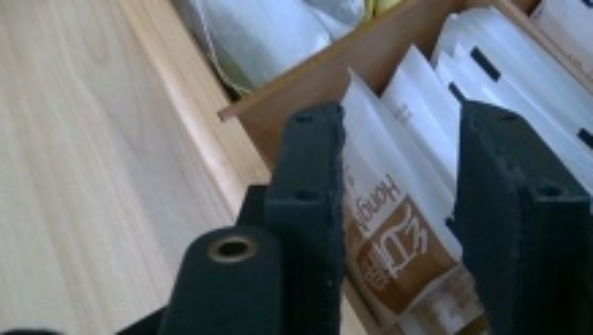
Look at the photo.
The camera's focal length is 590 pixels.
1. So how far away from us is point (161,123) in this picture?
That's 23.3 cm.
2. What depth does the camera see point (34,295) at?
Roughly 22.0 cm.
3. How far away does point (110,88) sit from the point where this was shot?
I'd estimate 24.5 cm.
4. From the camera, how far is the brown-printed tea packet at (390,235)?
I'd estimate 14.3 cm.
5. Tell me the distance from the viewpoint to point (583,4).
Close to 12.6 cm.
6. Report the point-to-point distance between point (110,88) and the brown-printed tea packet at (390,235).
Roughly 14.9 cm in a straight line.
7. Depth reading at point (170,9)?
About 15.6 cm from the camera.
